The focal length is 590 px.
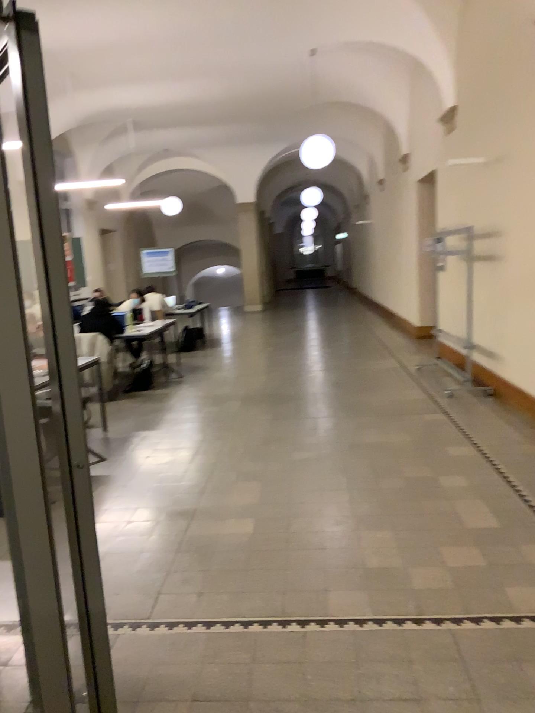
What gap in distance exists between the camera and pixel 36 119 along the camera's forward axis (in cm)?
137

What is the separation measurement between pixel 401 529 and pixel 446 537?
246mm

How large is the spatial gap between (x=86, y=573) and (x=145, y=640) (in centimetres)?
115

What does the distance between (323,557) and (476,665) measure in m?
1.00

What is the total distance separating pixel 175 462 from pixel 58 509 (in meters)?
3.35

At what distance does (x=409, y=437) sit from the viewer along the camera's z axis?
4852 millimetres

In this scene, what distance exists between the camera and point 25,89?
1350 mm

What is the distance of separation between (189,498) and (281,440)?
4.09 ft

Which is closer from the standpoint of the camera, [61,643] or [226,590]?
[61,643]

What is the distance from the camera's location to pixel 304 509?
3.64 metres

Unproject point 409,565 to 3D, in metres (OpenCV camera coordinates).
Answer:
(0.71, 1.08, 2.94)

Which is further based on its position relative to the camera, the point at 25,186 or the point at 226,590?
the point at 226,590

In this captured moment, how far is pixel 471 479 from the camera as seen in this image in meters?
3.97

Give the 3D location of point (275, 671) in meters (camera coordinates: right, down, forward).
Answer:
(0.04, 1.23, 2.25)

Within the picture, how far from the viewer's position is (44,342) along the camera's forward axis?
51.4 inches

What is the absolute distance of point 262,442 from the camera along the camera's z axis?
4930 millimetres

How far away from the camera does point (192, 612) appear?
8.61 feet

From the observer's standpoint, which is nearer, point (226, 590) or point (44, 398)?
point (44, 398)

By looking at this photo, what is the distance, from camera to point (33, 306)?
1.32 meters

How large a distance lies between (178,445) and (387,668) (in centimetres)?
304

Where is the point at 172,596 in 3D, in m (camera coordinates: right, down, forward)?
(-0.44, 1.16, 2.76)
